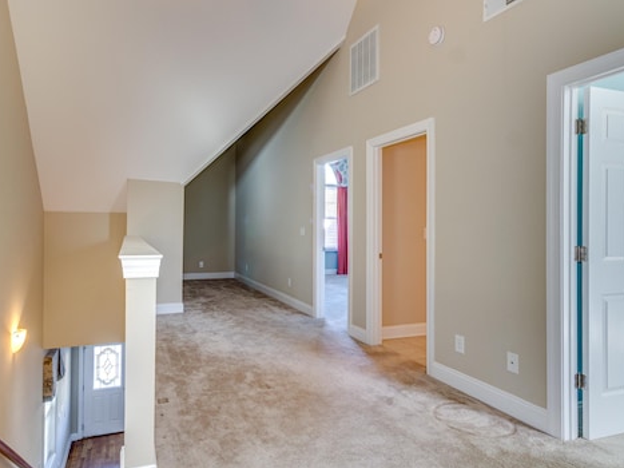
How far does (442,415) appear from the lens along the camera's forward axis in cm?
264

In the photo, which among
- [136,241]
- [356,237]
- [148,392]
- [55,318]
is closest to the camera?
[148,392]

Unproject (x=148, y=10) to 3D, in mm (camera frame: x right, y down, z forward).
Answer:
(-1403, -1923, 3287)

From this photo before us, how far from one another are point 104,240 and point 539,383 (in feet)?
17.0

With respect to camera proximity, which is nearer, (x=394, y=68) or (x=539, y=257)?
(x=539, y=257)

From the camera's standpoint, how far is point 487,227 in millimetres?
2812

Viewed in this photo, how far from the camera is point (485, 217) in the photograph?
9.25 ft

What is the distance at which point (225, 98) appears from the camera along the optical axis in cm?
436

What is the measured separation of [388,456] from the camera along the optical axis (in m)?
2.15

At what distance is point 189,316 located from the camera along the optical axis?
17.2 feet

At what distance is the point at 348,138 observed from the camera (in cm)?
443

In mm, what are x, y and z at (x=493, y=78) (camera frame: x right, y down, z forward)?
(1204, -1042, 2716)

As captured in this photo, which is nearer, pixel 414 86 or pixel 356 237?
pixel 414 86

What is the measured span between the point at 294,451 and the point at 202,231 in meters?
7.19

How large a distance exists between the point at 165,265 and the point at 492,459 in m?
4.38

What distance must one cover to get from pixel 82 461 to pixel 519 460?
6.69 metres

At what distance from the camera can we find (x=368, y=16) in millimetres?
4024

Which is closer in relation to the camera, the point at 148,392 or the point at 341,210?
the point at 148,392

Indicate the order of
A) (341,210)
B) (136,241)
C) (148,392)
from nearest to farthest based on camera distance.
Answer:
(148,392)
(136,241)
(341,210)

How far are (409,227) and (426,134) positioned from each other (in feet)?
4.77

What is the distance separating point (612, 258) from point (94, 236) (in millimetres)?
5502

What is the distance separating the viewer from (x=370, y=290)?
411 centimetres

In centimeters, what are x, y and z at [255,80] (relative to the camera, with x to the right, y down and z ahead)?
(-62, -168, 430)
